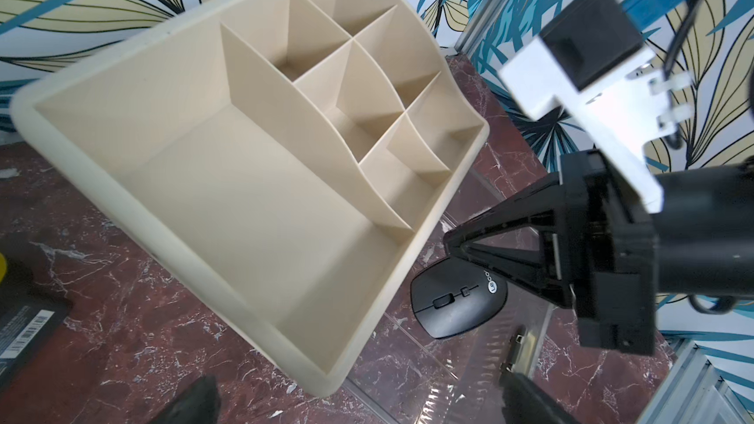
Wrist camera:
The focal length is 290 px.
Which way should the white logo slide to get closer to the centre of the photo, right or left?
Left.
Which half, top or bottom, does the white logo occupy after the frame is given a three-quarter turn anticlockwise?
Bottom.
